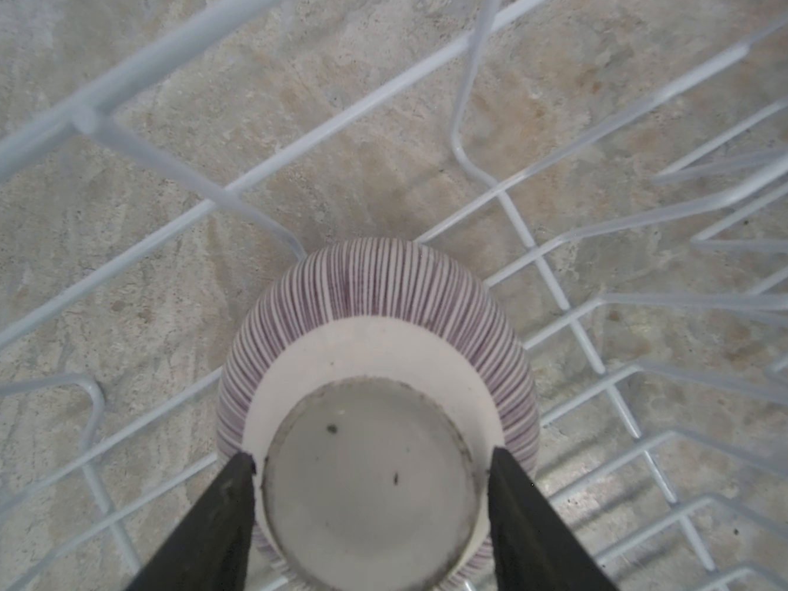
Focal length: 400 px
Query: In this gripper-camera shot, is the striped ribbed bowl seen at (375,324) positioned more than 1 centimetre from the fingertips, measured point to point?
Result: Yes
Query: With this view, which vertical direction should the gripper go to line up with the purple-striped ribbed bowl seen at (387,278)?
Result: up
